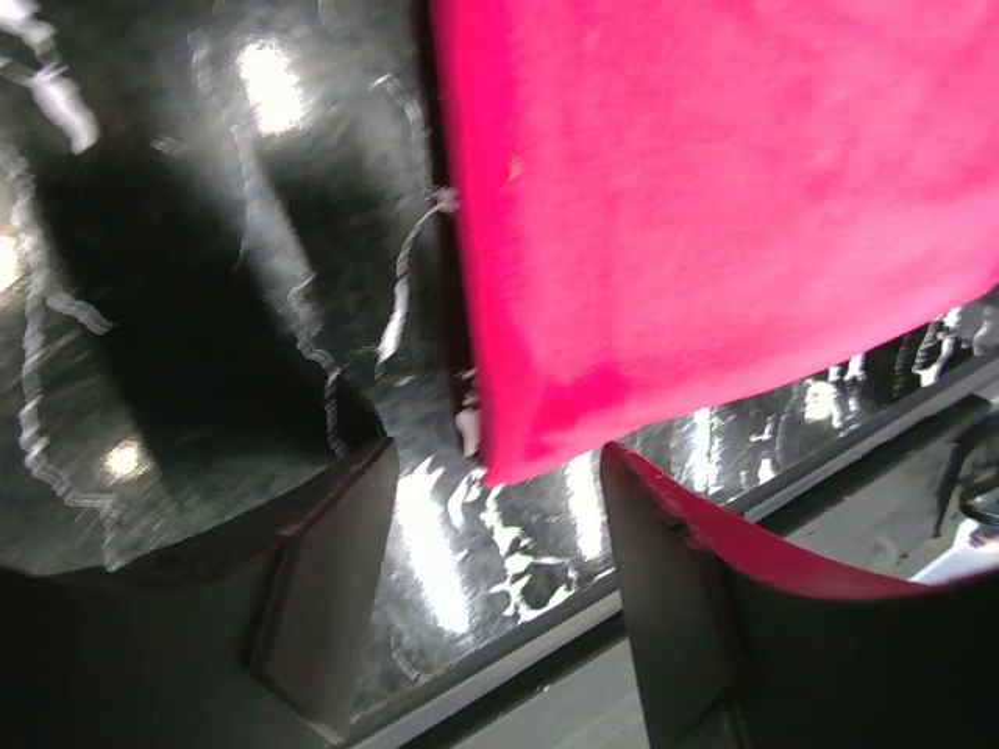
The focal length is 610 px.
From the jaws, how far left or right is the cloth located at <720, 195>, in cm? Estimate: 5.4 cm right.
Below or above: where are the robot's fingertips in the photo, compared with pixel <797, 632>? In the photo, the robot's fingertips are above pixel <797, 632>.
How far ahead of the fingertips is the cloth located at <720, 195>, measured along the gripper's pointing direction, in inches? 1.9 in ahead.
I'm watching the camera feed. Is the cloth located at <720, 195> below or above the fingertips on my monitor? In the camera image, the cloth located at <720, 195> is above the fingertips.
